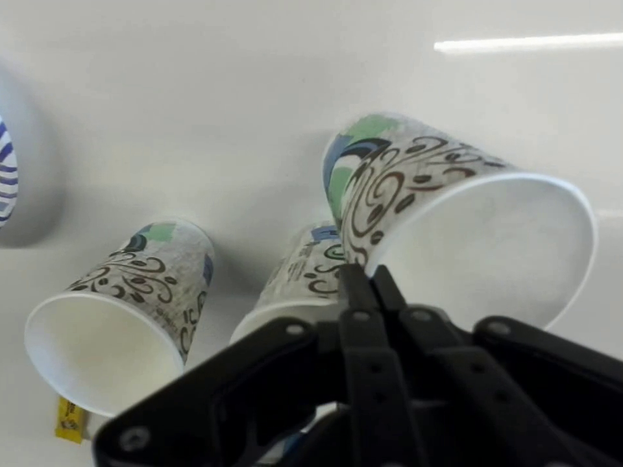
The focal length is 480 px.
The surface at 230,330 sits 382 millimetres from the camera.
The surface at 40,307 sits 247 millimetres from the camera.
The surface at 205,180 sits 319 millimetres from the camera.
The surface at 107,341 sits 275 millimetres from the camera.
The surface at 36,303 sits 395 millimetres from the camera.
